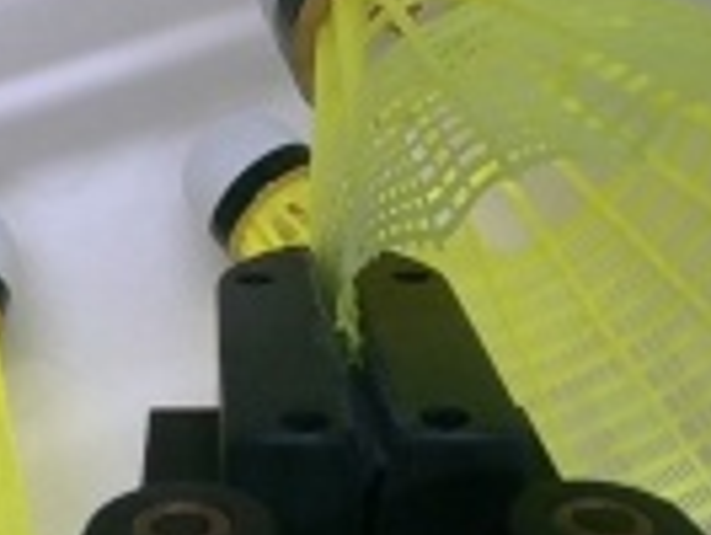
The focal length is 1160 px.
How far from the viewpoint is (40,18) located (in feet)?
0.813

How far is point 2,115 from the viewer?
24.3 cm

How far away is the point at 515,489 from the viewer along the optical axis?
0.085m

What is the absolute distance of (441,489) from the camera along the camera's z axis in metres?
0.084

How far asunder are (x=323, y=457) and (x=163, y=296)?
0.529ft

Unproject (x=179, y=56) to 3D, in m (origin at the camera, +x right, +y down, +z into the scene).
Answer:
(-0.038, -0.045, 0.252)

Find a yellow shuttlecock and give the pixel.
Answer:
(681,205)

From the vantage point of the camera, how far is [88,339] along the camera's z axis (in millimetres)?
236

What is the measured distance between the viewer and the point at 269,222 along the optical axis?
218mm

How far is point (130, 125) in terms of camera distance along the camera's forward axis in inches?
9.74

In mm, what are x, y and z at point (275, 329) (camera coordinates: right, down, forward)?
(-7, 6, 103)

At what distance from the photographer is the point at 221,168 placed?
0.746 ft
